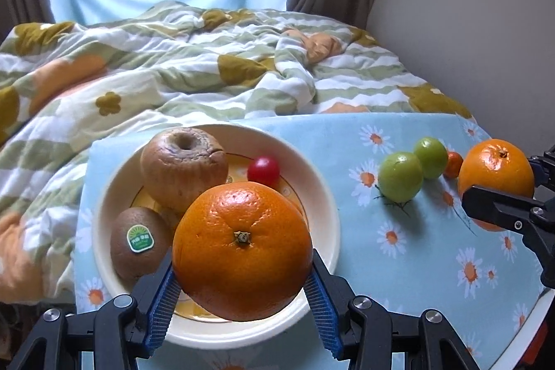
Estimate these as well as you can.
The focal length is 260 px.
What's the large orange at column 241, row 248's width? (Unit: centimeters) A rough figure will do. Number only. 5
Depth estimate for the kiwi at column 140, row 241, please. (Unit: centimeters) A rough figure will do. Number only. 17
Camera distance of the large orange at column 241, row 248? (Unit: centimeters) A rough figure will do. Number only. 8
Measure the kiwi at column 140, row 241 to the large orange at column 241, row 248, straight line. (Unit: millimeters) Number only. 112
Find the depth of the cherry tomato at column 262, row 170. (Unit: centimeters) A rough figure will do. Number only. 22
